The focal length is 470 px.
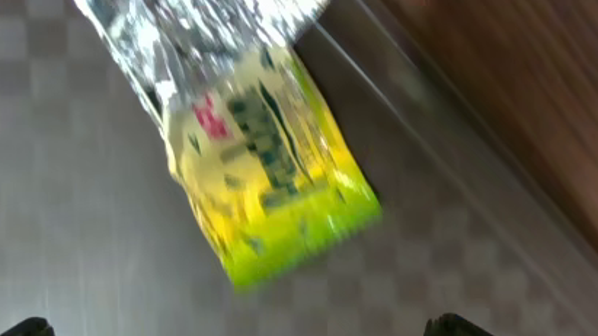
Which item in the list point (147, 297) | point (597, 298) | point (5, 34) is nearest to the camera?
point (5, 34)

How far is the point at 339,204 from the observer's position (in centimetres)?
16.1

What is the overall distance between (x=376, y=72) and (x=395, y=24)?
0.055 feet

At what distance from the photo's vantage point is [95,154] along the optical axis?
0.151m

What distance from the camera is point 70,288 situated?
0.518ft

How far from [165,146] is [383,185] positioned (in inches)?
3.01

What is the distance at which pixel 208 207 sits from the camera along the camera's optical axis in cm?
14.8

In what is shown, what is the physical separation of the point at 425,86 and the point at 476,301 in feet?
0.275

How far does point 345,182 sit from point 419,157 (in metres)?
0.029

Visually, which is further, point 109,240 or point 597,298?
point 597,298

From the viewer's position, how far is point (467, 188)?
0.577 ft

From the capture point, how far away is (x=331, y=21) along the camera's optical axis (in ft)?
0.510

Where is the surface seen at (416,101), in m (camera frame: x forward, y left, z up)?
(0.166, -0.039, 0.022)

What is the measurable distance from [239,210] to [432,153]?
0.071m

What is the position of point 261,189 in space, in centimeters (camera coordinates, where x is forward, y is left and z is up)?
(15.2, 1.3, -0.7)

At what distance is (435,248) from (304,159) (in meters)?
0.062

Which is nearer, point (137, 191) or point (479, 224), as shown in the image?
point (137, 191)

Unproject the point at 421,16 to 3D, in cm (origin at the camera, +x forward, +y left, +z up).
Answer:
(16.4, -4.0, 5.0)

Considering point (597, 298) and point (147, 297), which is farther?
point (597, 298)

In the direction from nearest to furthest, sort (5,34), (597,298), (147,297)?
1. (5,34)
2. (147,297)
3. (597,298)

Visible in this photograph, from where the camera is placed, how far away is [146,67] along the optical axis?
141 mm

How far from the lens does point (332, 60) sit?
15.8 centimetres

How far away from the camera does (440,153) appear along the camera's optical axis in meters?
0.171
